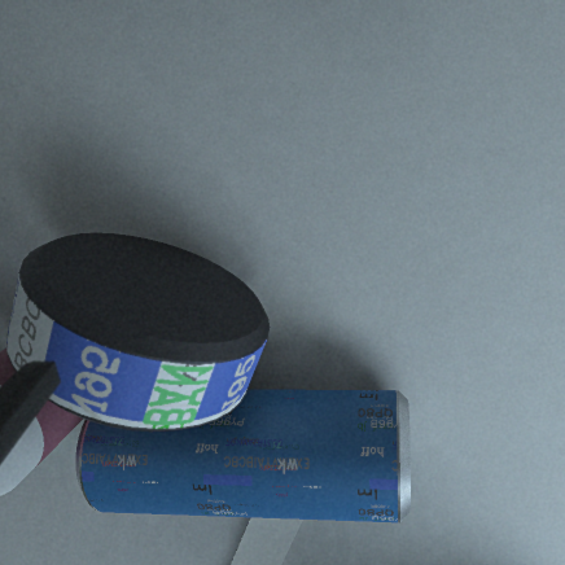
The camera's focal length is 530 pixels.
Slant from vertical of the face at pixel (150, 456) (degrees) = 60°
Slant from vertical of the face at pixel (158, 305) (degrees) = 0°
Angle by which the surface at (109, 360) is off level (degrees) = 7°
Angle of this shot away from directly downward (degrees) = 21°
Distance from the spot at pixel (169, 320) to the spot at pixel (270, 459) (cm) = 6.9 centimeters
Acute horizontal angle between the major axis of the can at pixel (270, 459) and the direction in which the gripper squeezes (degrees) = 5°
